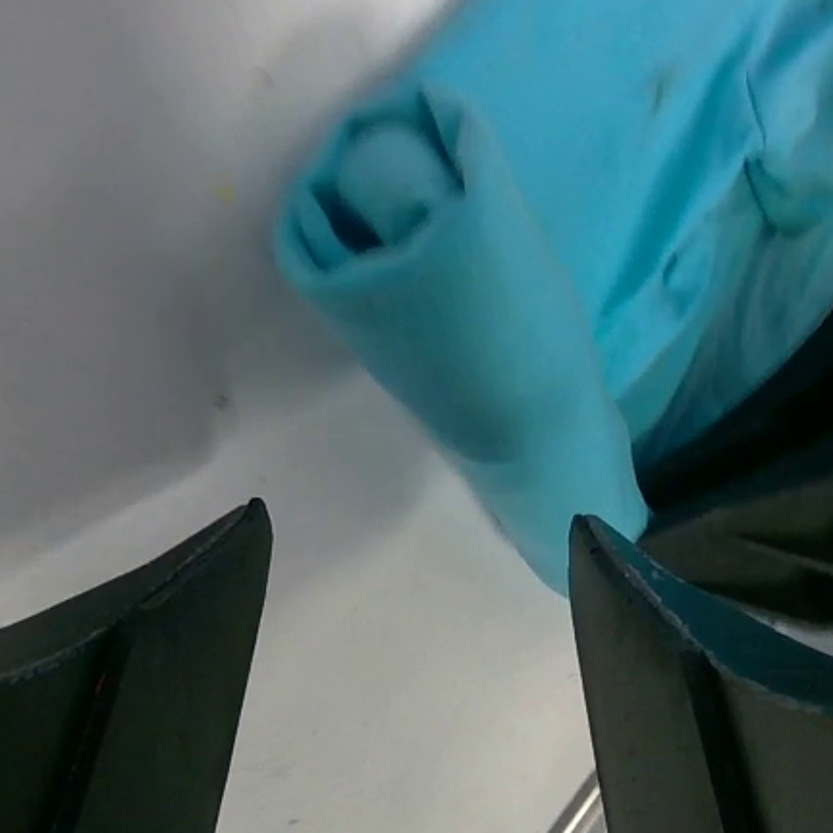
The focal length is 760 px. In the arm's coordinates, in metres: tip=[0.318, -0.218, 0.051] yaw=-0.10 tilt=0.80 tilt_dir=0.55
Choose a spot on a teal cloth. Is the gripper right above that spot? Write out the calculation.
Teal cloth: at (625, 178)
Going straight down, the gripper lands at: (308, 452)
Gap right in the picture ≈ 0.092 m
Gap up in the picture ≈ 0.058 m
Picture right, in the arm's axes = (cos(yaw), sin(yaw)) = (cos(-0.10), sin(-0.10)) = (0.995, -0.100)
Picture up, in the arm's axes = (-sin(yaw), cos(yaw)) = (0.100, 0.995)
Move = gap right × picture right + gap up × picture up = 0.092 × (0.995, -0.100) + 0.058 × (0.100, 0.995) = (0.097, 0.049) m
Target = tip + move = (0.318, -0.218) + (0.097, 0.049) = (0.415, -0.169) m
Distance to move = √(0.097² + 0.049²) = 0.109 m
Lined up (within 0.02 m)? 0.109 ≥ 0.02, so no
